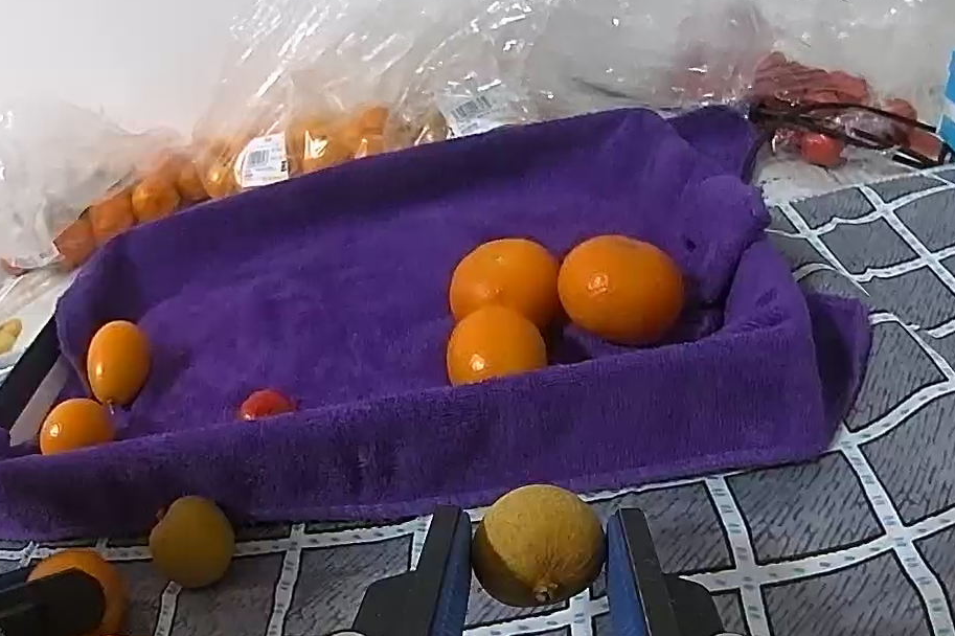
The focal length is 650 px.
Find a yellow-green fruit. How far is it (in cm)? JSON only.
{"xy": [540, 544], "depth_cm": 11.0}
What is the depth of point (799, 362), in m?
0.161
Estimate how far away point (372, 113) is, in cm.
40.7
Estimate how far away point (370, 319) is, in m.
0.259
